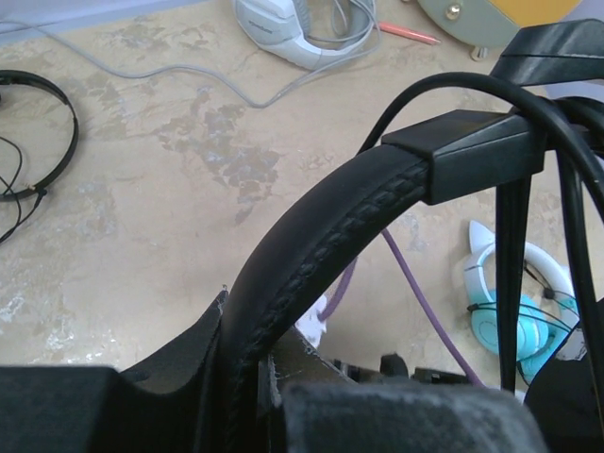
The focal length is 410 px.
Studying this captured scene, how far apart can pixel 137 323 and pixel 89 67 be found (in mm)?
348

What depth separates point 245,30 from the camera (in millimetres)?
578

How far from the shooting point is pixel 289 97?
0.59 metres

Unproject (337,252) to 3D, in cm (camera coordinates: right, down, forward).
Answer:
(0.7, 0.5, 7.9)

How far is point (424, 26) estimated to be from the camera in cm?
67.9

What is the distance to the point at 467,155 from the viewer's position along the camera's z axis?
0.08 m

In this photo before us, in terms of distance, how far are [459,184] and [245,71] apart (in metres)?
0.56

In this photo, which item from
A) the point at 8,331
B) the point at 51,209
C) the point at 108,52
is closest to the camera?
the point at 8,331

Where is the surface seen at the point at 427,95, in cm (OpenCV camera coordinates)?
(19.4, -20.4, 64.8)

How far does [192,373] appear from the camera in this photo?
7.6 cm

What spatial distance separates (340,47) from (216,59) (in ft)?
0.58

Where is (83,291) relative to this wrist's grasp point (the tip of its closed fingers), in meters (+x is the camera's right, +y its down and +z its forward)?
(-0.239, 0.050, 0.311)

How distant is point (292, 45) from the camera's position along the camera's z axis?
1.812ft

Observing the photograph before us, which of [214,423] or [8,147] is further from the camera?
[8,147]

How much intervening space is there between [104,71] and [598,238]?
30.47 inches

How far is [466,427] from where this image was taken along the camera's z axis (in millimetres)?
34

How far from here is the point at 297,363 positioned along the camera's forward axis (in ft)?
0.28

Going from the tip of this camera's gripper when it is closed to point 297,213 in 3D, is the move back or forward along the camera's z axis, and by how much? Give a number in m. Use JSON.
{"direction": "back", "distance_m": 0.061}

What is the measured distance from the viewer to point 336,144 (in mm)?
590

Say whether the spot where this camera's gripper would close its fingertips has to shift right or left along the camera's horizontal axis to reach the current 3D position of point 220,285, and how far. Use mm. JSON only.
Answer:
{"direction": "left", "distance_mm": 84}

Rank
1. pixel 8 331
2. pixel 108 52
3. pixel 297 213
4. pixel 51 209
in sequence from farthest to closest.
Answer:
pixel 108 52
pixel 51 209
pixel 8 331
pixel 297 213

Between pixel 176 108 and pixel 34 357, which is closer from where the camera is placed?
pixel 34 357

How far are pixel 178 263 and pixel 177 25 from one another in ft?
1.15

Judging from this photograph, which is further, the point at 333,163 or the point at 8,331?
the point at 333,163

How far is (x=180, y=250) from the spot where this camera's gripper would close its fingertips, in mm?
376

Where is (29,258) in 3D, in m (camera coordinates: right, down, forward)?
(-0.320, 0.037, 0.452)

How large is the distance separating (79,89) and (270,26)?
0.874 feet
